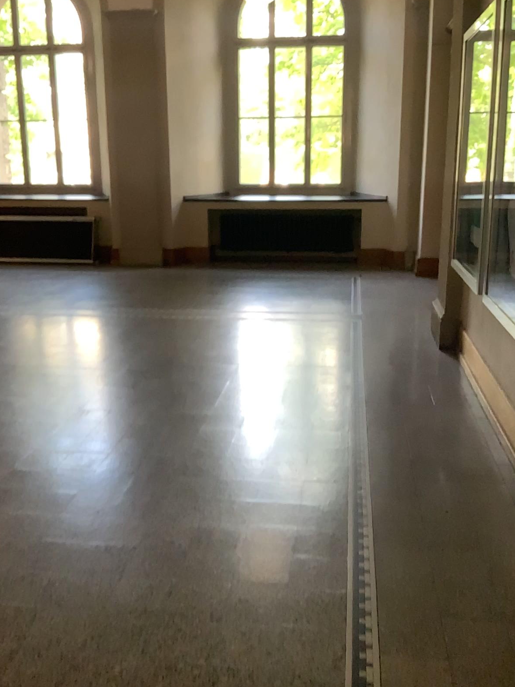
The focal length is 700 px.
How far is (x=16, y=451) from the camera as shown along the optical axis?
354 centimetres

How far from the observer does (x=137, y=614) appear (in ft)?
7.59

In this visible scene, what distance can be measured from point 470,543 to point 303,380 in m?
1.97

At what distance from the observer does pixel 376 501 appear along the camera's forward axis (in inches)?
119

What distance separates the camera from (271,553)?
2.65m

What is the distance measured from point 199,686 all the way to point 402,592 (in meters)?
0.78

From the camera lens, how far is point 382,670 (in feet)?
6.76

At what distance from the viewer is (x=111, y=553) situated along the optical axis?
8.76 ft

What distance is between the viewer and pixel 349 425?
3833mm

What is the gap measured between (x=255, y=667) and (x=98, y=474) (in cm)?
146

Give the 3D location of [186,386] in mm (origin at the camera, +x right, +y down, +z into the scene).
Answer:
(-448, 272, 4445)

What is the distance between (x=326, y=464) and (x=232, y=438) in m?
0.55

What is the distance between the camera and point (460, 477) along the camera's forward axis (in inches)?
126

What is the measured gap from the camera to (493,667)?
208 centimetres

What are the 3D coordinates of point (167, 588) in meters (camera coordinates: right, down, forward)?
(-0.31, 0.84, 2.45)

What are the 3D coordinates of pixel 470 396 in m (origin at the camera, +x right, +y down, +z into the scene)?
(1.29, 0.32, 4.27)
